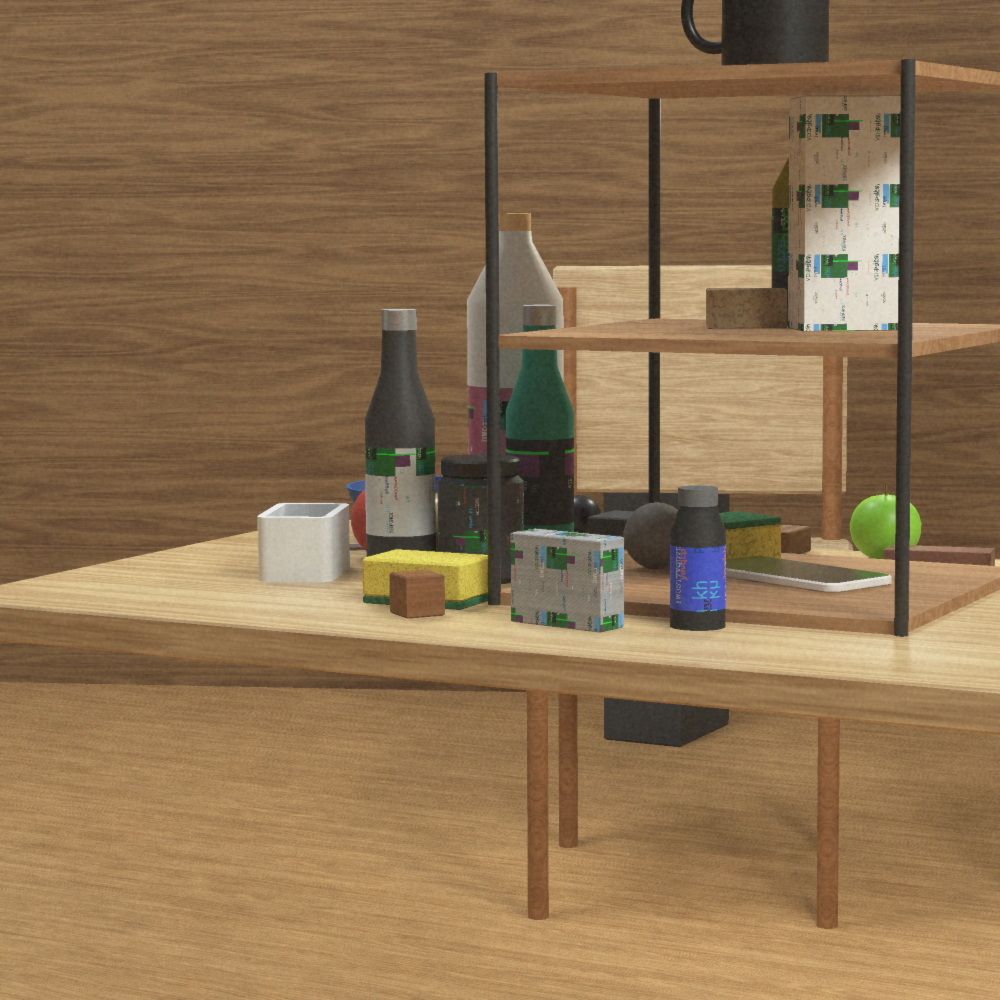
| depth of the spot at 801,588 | 6.8ft |
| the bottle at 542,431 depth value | 7.3ft |
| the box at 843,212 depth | 6.7ft |
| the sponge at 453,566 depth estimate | 6.7ft |
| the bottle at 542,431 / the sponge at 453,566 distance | 0.8ft |
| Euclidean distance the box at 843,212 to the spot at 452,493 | 1.3ft |
